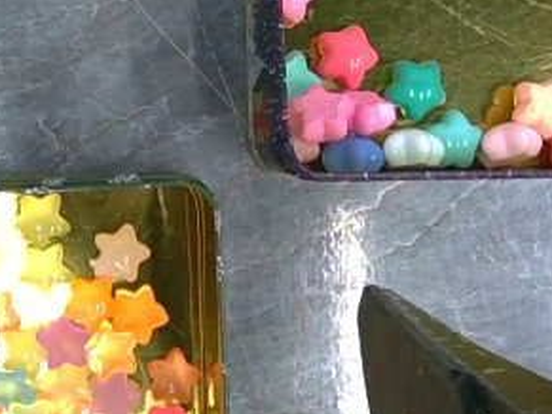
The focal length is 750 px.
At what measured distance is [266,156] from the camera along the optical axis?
27.4 centimetres

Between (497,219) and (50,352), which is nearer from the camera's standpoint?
(50,352)

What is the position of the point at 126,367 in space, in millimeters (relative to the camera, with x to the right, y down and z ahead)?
(-58, 63, 285)

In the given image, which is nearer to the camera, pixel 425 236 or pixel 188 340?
pixel 188 340

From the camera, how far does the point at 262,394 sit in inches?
12.19

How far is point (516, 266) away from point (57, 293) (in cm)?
19.4

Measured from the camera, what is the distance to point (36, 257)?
0.908 ft

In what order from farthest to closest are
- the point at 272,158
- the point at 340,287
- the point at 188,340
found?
the point at 340,287
the point at 188,340
the point at 272,158

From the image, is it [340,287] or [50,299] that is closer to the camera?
[50,299]

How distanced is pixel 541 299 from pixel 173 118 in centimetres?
17.7

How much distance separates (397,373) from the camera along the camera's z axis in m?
0.129

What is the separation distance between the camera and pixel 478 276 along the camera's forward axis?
1.077 feet

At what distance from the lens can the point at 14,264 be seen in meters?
0.275

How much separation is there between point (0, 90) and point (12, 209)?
0.046 metres

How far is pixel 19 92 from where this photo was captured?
27.8 cm

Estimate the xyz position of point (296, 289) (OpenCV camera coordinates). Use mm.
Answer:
(8, 34, 310)

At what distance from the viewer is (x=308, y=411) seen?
0.315 metres

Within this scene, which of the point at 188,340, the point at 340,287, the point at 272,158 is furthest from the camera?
the point at 340,287

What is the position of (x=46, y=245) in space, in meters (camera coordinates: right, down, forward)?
(-0.088, 0.015, 0.277)

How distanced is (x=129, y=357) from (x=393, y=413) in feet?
0.574

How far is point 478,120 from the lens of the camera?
0.316 meters

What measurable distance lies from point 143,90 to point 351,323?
129 mm

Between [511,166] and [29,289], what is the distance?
196 mm
